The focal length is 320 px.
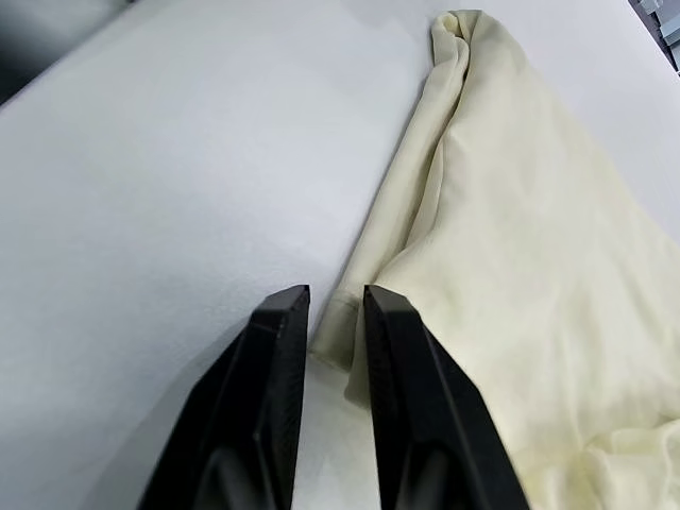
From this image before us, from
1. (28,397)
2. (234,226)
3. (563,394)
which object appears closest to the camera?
(28,397)

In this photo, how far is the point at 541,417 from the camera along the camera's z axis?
128 mm

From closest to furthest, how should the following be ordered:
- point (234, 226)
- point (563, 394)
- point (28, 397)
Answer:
point (28, 397)
point (234, 226)
point (563, 394)

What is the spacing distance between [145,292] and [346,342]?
58 millimetres

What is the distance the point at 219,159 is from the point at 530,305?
136mm

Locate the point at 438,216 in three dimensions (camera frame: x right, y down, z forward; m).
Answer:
(0.038, -0.022, 0.124)

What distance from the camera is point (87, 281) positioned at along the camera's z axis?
0.08m

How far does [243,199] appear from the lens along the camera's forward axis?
0.350ft

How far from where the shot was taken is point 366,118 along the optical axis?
0.463 feet

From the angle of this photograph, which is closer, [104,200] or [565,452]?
[104,200]

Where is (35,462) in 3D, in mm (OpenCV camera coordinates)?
(-67, 42, 69)

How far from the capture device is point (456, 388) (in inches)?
2.50

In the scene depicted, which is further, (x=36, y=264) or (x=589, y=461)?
(x=589, y=461)

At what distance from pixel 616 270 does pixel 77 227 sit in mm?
255

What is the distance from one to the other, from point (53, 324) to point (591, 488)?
0.19 metres

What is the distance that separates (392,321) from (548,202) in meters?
0.14

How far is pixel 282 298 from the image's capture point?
0.09 m

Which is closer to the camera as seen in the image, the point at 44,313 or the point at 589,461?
the point at 44,313

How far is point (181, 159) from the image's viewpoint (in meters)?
0.10

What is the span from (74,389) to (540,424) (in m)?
0.15

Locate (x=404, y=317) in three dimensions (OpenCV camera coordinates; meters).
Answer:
(0.015, 0.010, 0.076)

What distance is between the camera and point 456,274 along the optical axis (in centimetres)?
11.9

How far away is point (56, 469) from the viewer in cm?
7.1
